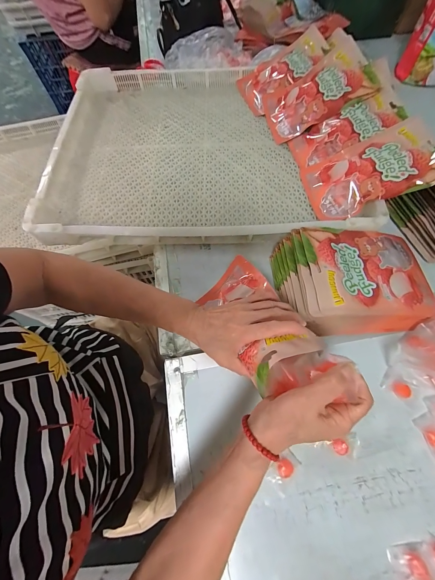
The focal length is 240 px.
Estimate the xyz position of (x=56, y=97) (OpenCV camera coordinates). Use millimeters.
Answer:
(-1102, -1321, 1664)

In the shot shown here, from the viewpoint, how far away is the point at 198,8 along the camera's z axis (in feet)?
2.267

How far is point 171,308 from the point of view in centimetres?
32.1

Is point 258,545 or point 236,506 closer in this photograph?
point 236,506

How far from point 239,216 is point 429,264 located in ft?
1.202

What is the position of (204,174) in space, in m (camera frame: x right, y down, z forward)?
(-0.028, -0.254, 0.534)

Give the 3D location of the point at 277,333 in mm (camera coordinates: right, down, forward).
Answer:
(69, 51, 281)

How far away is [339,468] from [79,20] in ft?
4.981

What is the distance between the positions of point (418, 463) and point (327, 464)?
0.127m

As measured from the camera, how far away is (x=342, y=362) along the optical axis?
0.796 feet

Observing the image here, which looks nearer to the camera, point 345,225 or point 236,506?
point 236,506

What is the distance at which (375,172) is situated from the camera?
425 millimetres

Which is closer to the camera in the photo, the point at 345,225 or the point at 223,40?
the point at 345,225

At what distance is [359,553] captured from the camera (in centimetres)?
30.6

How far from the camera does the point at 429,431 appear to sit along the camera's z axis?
345mm

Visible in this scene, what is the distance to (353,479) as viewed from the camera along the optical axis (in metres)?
0.334

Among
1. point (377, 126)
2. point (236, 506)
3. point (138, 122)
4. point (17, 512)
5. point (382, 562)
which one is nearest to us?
point (17, 512)

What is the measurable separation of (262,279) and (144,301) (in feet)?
0.618

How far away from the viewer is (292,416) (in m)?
0.222

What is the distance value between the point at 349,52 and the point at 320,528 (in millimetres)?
851

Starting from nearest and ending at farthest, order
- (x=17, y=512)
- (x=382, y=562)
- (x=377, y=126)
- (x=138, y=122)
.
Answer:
(x=17, y=512)
(x=382, y=562)
(x=377, y=126)
(x=138, y=122)

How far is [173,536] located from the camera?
23.4 cm

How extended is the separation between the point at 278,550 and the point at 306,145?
0.693 meters
